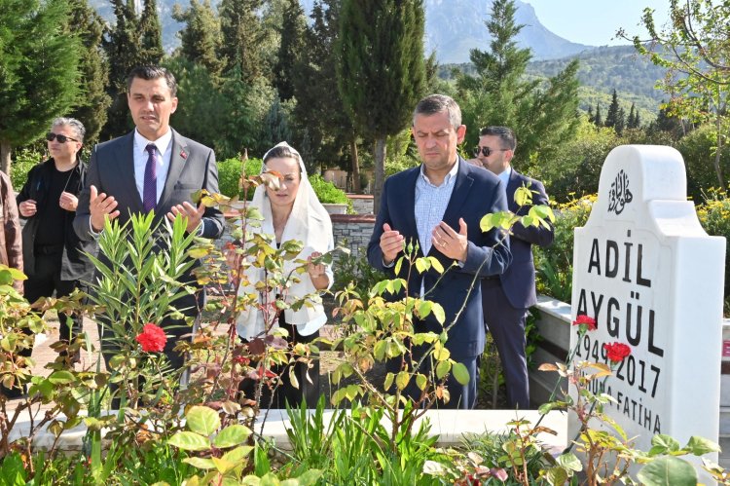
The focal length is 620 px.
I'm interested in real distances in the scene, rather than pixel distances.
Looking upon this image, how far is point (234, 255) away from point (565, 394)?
1068mm

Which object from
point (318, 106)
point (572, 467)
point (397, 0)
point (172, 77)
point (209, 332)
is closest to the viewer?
point (572, 467)

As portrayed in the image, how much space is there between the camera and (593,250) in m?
2.05

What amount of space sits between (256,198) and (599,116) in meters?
60.5

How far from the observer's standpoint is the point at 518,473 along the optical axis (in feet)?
5.50

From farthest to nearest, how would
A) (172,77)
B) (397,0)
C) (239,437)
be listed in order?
(397,0)
(172,77)
(239,437)

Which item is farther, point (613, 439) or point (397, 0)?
point (397, 0)

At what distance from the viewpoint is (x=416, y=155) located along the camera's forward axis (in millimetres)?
20156

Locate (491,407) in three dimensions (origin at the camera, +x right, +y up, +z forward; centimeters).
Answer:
(86, -112, 422)

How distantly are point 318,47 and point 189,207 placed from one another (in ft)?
87.7

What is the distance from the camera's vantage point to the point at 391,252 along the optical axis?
2.37 m

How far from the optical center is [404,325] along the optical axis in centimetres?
192

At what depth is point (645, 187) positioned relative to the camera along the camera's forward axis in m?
1.74

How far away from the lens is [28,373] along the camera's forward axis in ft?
6.00

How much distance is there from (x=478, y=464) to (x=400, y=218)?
1.40 m

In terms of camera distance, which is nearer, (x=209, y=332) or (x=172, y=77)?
(x=209, y=332)

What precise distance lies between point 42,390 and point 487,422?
1.40m

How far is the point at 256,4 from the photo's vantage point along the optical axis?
1366 inches

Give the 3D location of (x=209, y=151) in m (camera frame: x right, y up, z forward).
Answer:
(-0.78, 0.46, 3.14)

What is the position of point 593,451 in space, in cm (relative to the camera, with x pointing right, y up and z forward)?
(54, -49, 148)

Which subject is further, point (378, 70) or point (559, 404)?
point (378, 70)

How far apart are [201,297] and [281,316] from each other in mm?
392

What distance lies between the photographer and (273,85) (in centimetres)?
3219
